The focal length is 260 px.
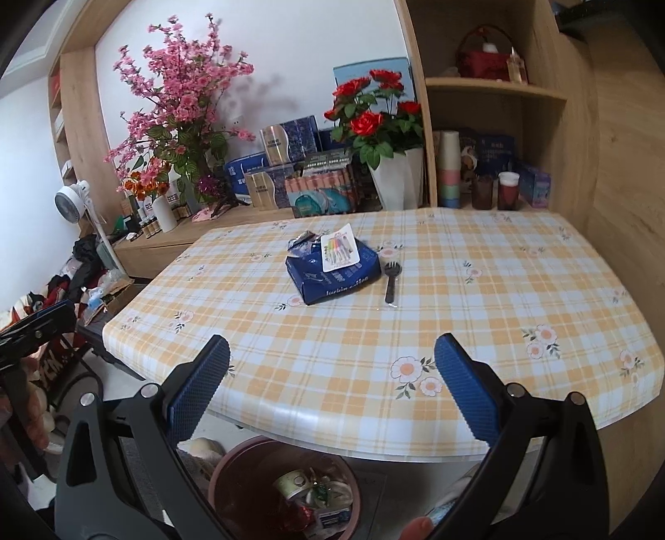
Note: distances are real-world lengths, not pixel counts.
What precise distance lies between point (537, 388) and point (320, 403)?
0.871ft

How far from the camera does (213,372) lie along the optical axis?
0.092 meters

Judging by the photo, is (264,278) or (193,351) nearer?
(193,351)

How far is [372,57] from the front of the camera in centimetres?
72.0

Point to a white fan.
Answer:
(70, 199)

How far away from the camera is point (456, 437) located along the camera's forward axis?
0.200m

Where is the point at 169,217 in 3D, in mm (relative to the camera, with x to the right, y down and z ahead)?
(-885, -267, 1167)

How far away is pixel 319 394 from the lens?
280mm

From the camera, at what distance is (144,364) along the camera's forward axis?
367 mm

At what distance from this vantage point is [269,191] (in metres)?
0.957

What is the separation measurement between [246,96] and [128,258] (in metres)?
1.256

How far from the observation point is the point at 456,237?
51.2 centimetres

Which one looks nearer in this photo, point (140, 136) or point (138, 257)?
point (140, 136)

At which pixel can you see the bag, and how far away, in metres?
(336,273), 0.458 metres

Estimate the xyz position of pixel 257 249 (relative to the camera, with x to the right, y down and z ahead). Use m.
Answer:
(-0.196, -0.044, 0.644)

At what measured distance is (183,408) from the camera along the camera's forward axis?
0.066m

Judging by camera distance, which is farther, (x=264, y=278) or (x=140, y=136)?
(x=140, y=136)

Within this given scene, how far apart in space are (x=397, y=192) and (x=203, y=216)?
0.942 metres

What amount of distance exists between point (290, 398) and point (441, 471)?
53.7cm
